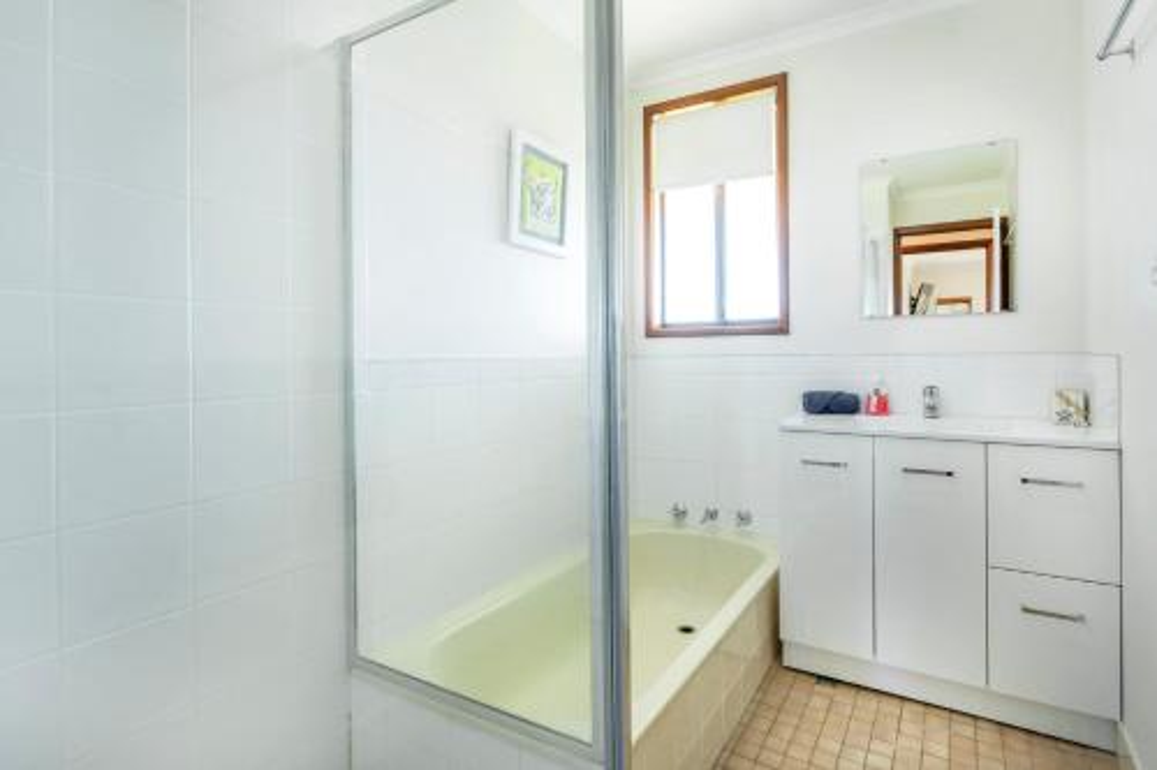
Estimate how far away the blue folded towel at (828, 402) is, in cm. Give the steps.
Opposite edges: (801, 402), (861, 402)
Physical size ≈ 23.2 cm
Apparent size = 861 − 801 = 60 px
Focal length ≈ 610 px
Depth = focal length × physical size / apparent size = 610 × 23.2 / 60 = 235.9 cm
